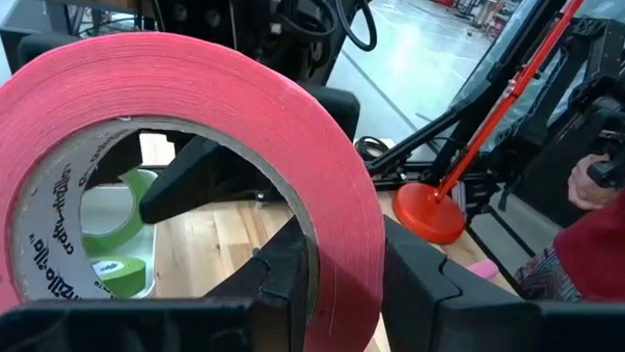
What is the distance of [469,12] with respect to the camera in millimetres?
4516

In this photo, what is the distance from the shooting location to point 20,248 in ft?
0.314

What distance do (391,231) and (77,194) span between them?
10.7 centimetres

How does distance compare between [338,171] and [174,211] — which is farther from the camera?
[174,211]

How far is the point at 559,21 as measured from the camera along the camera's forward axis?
1.544 feet

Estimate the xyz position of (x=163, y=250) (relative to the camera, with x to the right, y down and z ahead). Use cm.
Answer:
(-21.7, 10.9, 48.8)

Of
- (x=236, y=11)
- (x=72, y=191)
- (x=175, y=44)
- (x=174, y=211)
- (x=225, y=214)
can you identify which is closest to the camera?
(x=175, y=44)

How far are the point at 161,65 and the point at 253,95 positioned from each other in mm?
24

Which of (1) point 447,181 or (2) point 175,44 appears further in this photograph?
(1) point 447,181

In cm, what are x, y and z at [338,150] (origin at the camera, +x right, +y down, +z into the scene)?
(0.7, -0.7, 8.5)

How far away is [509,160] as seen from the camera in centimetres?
97.7

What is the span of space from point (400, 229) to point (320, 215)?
2.4 cm

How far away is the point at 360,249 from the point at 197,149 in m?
0.099

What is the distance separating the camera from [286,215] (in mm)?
612

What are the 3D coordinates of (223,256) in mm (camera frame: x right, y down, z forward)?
(-134, 122, 507)

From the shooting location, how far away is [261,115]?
86 millimetres

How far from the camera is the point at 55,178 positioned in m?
0.102

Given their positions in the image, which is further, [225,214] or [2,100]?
[225,214]

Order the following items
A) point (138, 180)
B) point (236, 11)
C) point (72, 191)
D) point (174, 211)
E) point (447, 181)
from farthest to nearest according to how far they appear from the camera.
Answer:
point (447, 181) > point (138, 180) > point (236, 11) > point (174, 211) > point (72, 191)

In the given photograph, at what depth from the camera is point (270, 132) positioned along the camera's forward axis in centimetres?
8.6

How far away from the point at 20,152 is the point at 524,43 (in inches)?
27.74

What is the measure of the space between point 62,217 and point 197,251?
41.2cm

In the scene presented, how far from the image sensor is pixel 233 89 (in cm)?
8.5
